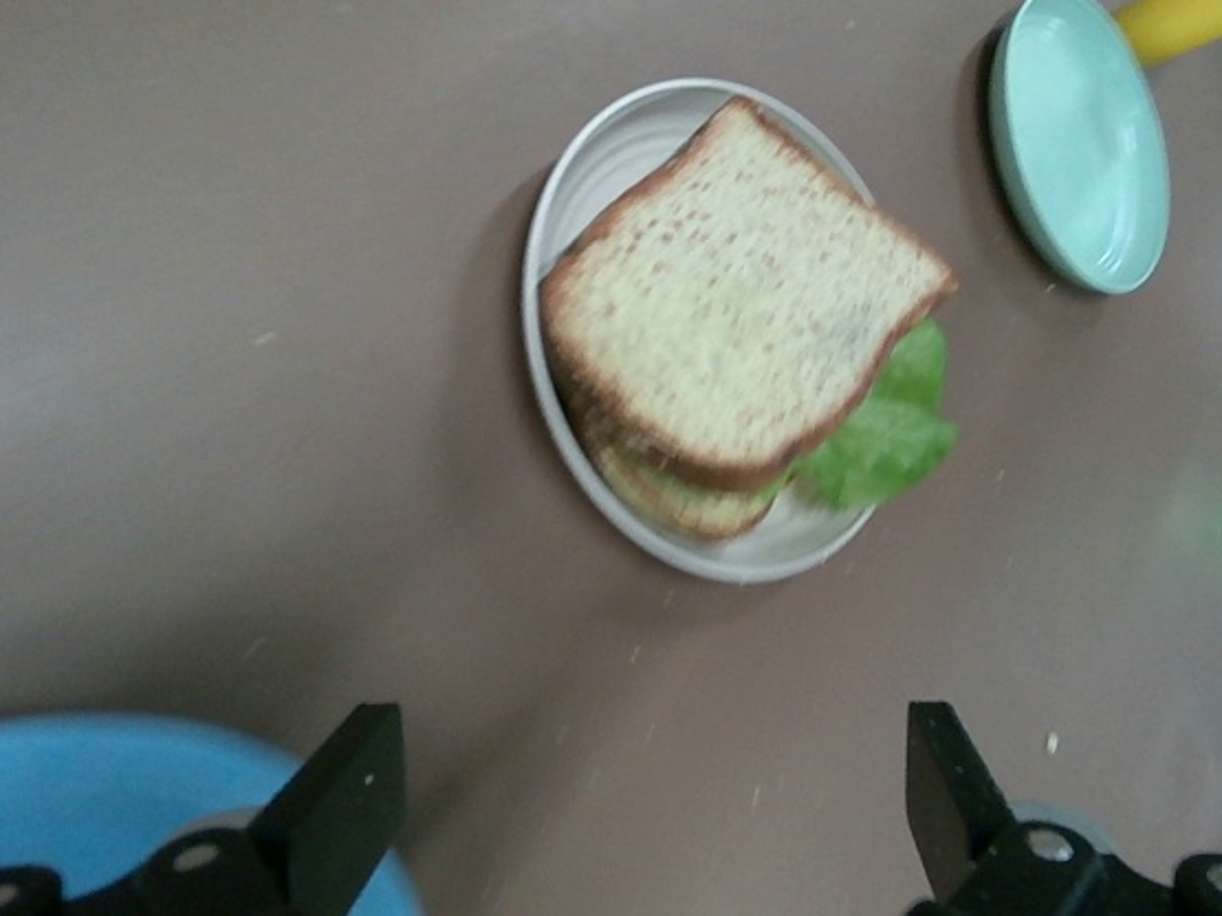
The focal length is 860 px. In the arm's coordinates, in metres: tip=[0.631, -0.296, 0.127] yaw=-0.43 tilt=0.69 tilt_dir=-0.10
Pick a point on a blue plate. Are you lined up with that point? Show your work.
Blue plate: pixel (100, 789)
Where the gripper would land if lowered vertically: (414, 636)
Offset right in the picture ≈ -0.082 m
Offset up in the picture ≈ -0.025 m
Picture right, in the arm's axes = (cos(yaw), sin(yaw)) = (cos(-0.43), sin(-0.43)) = (0.909, -0.417)
Picture up, in the arm's axes = (-sin(yaw), cos(yaw)) = (0.417, 0.909)
Move = offset right × picture right + offset up × picture up = -0.082 × (0.909, -0.417) + (-0.025) × (0.417, 0.909) = (-0.085, 0.011) m
Goal = tip + move = (0.631, -0.296) + (-0.085, 0.011) = (0.546, -0.285) m
Distance to move = √((-0.085)² + 0.011²) = 0.086 m
Lined up (within 0.02 m)? 0.086 ≥ 0.02, so no
